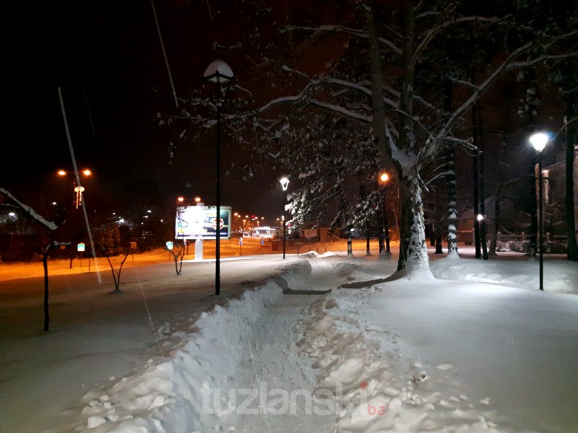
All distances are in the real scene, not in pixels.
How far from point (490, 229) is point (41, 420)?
56193 millimetres

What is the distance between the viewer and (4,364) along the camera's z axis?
554 cm

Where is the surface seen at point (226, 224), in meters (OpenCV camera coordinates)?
(-5.21, 0.63, 31.86)

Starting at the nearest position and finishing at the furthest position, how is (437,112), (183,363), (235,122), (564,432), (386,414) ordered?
(564,432), (386,414), (183,363), (235,122), (437,112)

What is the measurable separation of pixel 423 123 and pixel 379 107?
7.58m

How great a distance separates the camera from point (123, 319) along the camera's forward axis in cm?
854

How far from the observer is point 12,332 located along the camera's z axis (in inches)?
295

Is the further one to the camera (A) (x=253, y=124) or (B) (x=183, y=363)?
(A) (x=253, y=124)

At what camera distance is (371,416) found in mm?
4547

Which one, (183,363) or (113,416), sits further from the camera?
(183,363)

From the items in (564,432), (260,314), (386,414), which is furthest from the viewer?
(260,314)

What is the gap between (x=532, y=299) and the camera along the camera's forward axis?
10.0 metres

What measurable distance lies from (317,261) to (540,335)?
22857 millimetres

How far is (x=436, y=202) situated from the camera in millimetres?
36469

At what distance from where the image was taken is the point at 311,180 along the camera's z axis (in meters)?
20.6

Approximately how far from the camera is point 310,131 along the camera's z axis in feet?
56.4

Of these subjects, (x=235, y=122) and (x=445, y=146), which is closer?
(x=235, y=122)

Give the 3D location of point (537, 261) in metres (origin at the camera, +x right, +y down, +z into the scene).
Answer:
(12.77, 2.32, 19.59)

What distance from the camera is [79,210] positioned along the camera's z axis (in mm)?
39312

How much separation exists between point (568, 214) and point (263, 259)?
21226 mm

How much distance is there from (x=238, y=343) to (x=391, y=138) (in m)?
9.41

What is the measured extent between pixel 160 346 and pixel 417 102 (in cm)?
1707

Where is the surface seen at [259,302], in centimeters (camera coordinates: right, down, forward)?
(-90, 262, 1168)
